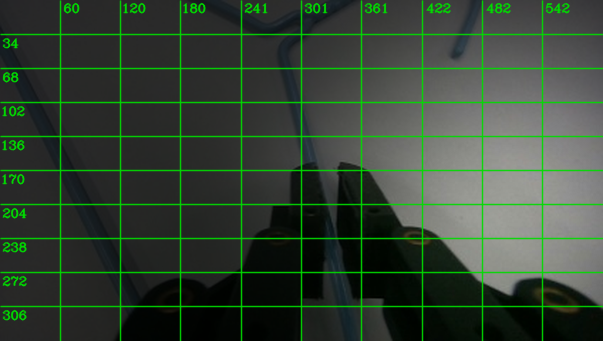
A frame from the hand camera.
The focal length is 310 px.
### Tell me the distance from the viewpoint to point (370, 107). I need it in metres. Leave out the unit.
0.125

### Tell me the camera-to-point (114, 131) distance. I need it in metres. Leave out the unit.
0.123

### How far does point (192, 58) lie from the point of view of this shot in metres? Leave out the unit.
0.134

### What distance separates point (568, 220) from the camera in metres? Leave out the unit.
0.110

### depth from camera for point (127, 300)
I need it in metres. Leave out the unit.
0.100

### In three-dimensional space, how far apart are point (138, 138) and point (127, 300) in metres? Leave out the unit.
0.060

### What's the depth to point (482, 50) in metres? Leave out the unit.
0.134

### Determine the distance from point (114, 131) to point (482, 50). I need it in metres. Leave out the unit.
0.158

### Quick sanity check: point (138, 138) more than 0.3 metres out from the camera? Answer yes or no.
no

